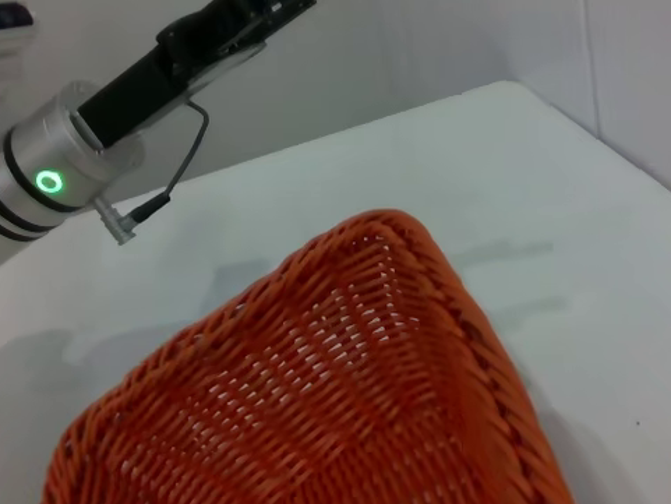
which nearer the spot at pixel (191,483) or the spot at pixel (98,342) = the spot at pixel (191,483)
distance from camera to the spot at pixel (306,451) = 44 cm
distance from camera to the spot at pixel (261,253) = 68 cm
